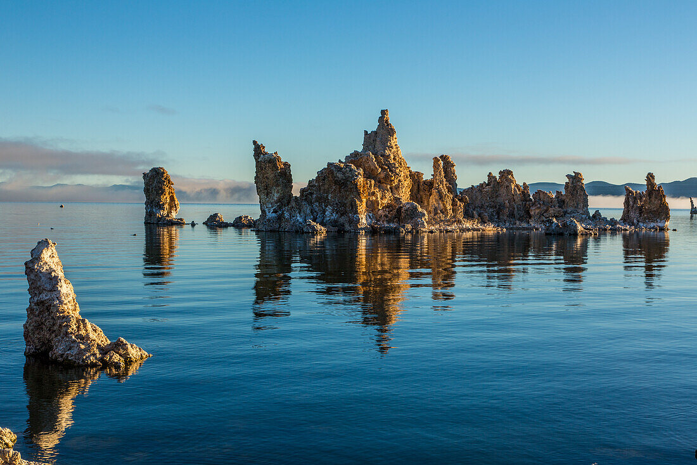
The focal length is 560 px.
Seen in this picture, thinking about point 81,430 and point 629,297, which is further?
point 629,297

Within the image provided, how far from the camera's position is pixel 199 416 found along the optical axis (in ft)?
39.1

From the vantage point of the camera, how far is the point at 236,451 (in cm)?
1024

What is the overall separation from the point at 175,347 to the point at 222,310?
6.91 meters

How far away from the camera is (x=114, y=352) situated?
15.8 metres

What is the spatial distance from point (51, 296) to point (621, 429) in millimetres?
15079

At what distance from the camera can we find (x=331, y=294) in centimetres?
3012

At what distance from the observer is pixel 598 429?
11414mm

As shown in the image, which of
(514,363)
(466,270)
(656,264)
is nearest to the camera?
(514,363)

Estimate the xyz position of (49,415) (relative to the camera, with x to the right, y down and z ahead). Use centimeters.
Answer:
(-644, 394, 1198)

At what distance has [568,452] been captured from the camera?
10.3 metres

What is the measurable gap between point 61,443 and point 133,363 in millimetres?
5347

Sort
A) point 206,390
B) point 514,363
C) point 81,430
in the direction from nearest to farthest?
1. point 81,430
2. point 206,390
3. point 514,363

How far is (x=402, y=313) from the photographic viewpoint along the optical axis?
2464 centimetres

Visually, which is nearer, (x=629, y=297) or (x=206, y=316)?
(x=206, y=316)

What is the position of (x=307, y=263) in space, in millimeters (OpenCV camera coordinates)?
(-3530, 2682, 48156)

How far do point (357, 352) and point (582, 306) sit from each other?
14.9m

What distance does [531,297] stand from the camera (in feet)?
98.7

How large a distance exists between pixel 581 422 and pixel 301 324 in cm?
1208

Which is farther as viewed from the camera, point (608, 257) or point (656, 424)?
point (608, 257)

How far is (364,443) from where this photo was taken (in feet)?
34.8

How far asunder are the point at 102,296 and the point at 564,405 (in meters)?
23.6

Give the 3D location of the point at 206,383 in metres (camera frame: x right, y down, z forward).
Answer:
(-3.60, 3.83, 14.16)
